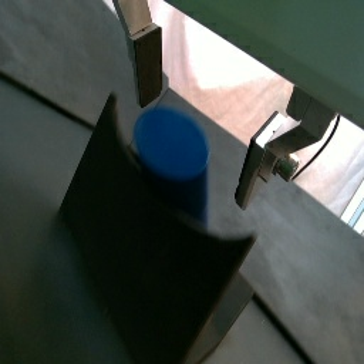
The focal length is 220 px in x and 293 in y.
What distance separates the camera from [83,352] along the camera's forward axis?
9.9 cm

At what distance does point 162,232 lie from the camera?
0.115 m

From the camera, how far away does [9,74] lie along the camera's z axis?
281 mm

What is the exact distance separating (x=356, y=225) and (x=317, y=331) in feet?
0.724

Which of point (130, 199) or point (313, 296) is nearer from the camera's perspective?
point (130, 199)

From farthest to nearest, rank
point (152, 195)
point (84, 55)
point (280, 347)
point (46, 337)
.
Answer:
point (84, 55) > point (280, 347) > point (152, 195) > point (46, 337)

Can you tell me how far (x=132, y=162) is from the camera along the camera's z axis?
0.133 metres

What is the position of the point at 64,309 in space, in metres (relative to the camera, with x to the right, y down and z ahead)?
(-0.055, 0.046, 0.108)

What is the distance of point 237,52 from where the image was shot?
1.996 ft

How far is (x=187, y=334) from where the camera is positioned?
3.95 inches

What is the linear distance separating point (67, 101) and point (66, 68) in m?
0.040

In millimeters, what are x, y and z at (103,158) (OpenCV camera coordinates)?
(-50, -13, 148)

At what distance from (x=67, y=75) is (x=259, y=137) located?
34.1 centimetres

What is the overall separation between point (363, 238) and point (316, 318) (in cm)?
15.3

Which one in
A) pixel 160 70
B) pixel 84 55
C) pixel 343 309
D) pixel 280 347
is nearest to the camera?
pixel 160 70

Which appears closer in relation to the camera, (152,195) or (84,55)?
(152,195)

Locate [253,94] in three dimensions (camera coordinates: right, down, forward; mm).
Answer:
(194, -171, 567)

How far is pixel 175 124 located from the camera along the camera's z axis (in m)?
0.133

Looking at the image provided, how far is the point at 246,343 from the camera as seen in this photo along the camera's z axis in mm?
200

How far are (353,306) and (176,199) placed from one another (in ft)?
0.999

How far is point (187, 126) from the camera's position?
0.131 metres

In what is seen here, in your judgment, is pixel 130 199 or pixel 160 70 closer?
pixel 130 199

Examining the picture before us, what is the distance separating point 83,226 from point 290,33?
0.456 ft
